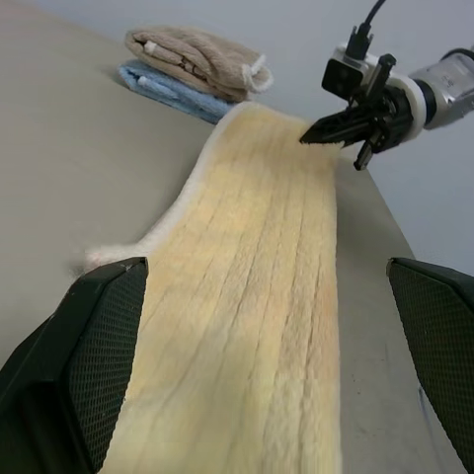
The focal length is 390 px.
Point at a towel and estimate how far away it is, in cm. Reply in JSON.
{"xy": [214, 64], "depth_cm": 43.9}
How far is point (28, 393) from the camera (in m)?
0.056
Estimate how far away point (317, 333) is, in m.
0.209
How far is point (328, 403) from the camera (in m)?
0.173
